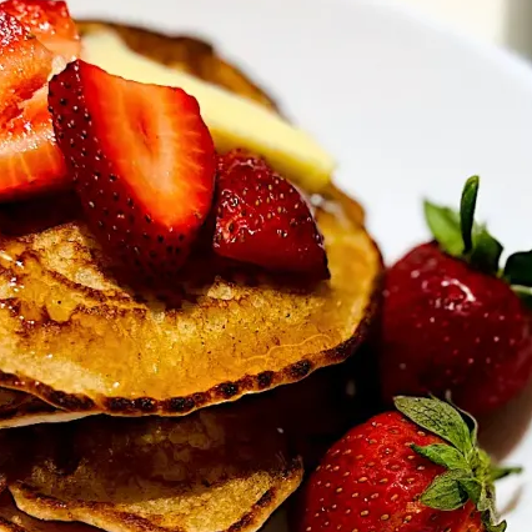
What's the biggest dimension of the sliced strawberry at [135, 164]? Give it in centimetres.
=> 4.5
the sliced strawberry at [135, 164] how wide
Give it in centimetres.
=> 2.9
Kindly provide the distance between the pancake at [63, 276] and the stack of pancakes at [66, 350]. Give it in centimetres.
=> 1.9
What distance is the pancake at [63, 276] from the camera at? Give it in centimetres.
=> 33.9
